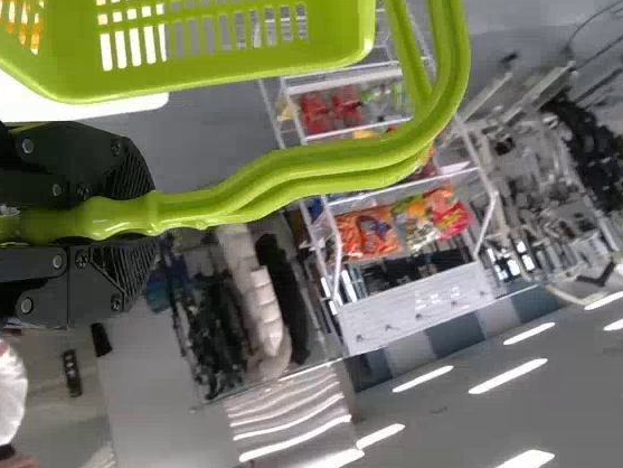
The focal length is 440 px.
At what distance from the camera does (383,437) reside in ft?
17.224

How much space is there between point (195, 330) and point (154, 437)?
2.143 metres

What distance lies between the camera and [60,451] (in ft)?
10.972

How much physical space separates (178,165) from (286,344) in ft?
5.181

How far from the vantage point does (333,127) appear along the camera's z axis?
182.2 centimetres

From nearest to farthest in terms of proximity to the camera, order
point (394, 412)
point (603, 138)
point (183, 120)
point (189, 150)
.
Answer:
1. point (183, 120)
2. point (189, 150)
3. point (603, 138)
4. point (394, 412)

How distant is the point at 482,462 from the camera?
3594 mm

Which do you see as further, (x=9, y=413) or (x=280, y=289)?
(x=280, y=289)

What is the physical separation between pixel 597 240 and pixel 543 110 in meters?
1.311

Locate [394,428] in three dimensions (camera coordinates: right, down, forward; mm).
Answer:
(1006, 2362, 5384)

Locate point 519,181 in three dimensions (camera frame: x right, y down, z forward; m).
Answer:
(1.867, -0.468, 3.938)

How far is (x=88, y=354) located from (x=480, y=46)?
3736 mm

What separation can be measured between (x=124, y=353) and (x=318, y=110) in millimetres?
4059

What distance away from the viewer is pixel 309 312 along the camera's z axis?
3768 mm

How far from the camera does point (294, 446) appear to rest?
3.752 metres

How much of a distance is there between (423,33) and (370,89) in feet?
2.408

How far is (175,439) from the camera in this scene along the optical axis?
15.497ft

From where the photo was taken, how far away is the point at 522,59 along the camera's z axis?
3.120 meters

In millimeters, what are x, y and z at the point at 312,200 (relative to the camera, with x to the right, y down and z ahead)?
(4, -138, 1831)

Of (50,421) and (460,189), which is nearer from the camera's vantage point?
(460,189)

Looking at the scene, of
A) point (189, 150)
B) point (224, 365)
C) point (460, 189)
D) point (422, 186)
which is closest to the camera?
point (422, 186)

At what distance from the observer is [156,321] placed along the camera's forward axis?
16.276 feet
